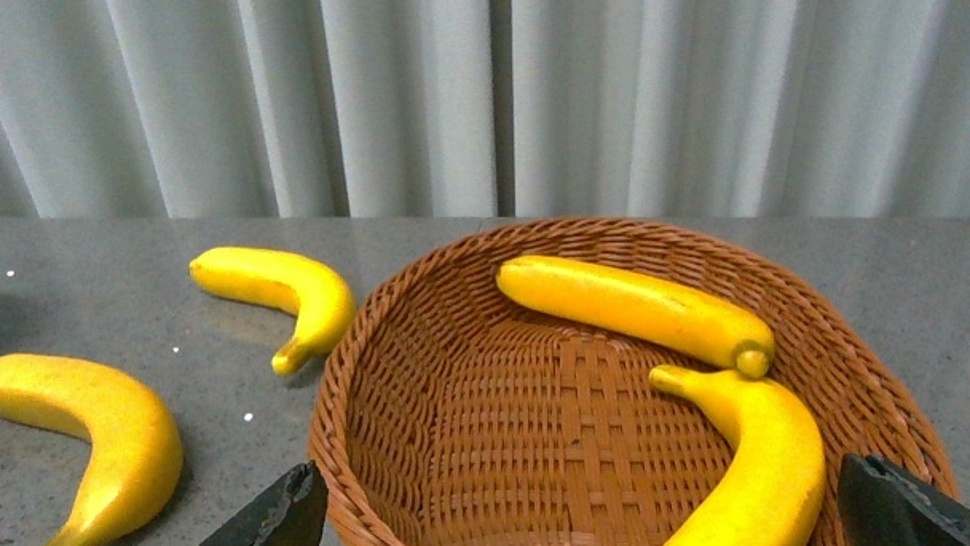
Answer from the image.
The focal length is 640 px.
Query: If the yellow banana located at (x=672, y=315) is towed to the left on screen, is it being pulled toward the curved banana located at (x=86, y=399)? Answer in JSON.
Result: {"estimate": "yes"}
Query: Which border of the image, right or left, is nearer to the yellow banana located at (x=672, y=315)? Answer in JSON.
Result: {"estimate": "right"}
